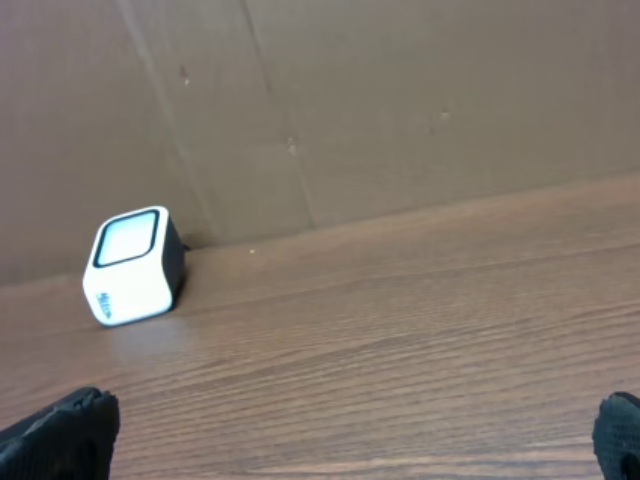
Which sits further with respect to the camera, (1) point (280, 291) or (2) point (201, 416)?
(1) point (280, 291)

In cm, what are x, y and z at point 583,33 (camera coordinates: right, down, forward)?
(28.6, -22.4, 50.1)

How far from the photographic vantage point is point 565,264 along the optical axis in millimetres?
428

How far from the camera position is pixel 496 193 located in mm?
598

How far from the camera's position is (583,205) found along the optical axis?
20.27 inches

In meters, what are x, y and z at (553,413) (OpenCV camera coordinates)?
(0.147, 0.109, 0.294)

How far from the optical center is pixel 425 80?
1.822ft

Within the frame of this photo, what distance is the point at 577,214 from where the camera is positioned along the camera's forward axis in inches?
19.75

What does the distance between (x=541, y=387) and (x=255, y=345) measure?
25.3 cm

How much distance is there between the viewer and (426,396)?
0.34 metres

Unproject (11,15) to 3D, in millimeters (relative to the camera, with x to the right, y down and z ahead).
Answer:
(-366, -268, 613)

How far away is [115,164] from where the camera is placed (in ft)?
2.23

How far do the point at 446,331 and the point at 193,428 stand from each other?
0.694ft

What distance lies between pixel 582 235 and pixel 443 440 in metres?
0.28

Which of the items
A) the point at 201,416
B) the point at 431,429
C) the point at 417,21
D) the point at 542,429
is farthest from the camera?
the point at 417,21

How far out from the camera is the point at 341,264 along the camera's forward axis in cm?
55.2

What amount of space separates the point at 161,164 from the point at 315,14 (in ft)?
0.92

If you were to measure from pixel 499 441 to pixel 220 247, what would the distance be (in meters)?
0.49

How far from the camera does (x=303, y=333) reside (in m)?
0.45

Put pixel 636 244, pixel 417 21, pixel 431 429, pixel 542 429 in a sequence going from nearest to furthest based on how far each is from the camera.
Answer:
pixel 542 429 < pixel 431 429 < pixel 636 244 < pixel 417 21

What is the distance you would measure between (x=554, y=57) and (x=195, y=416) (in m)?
0.51

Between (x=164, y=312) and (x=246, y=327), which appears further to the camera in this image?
(x=164, y=312)
